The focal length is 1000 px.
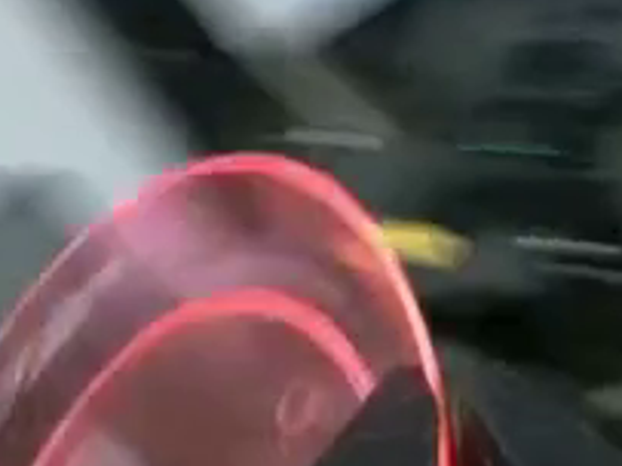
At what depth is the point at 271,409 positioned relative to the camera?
0.450ft

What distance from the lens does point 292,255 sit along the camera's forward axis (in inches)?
5.52

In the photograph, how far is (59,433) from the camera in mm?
158

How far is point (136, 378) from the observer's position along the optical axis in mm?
155

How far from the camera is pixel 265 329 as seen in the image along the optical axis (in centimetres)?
14.3

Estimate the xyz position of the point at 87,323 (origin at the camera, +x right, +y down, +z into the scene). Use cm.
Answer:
(-3.5, 1.4, 16.1)

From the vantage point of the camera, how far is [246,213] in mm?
146

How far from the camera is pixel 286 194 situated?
13.8 cm

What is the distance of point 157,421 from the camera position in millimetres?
149

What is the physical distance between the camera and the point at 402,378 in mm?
99
